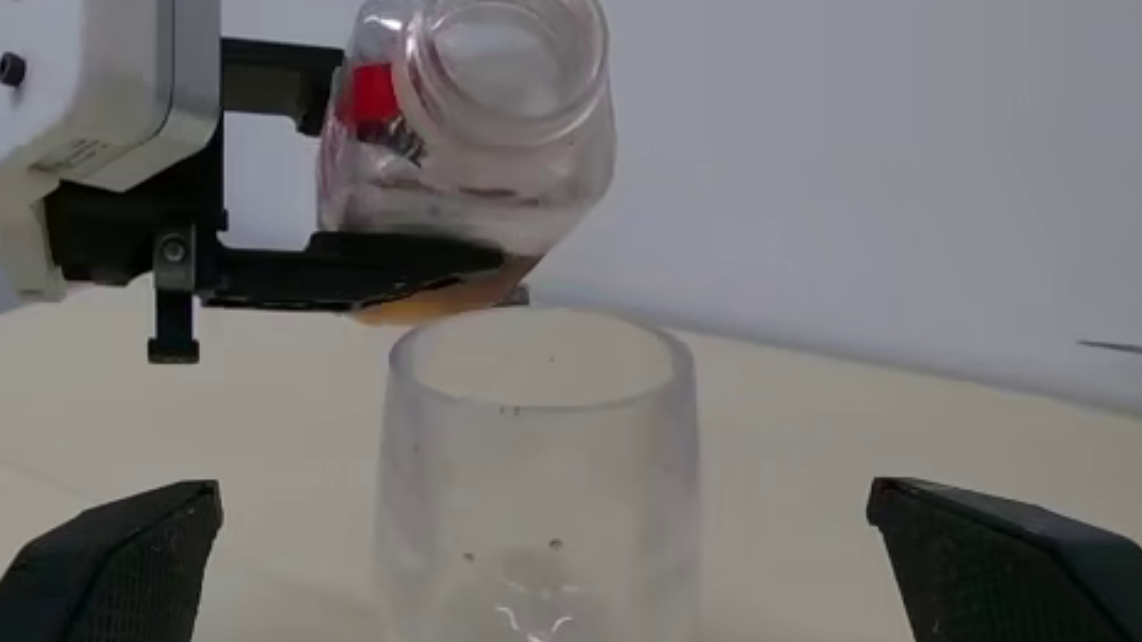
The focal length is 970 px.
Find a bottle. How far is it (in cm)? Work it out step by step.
Location: (468, 131)
Endpoints: (323, 134), (614, 134)
Size in pixels = 614 - 323 = 291 px
Actual size ≈ 6.1 cm
Depth = focal length * actual size / size in pixels = 970 * 6.1 / 291 = 20.3 cm
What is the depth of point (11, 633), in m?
0.067
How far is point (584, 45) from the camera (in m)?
0.182
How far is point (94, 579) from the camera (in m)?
0.072
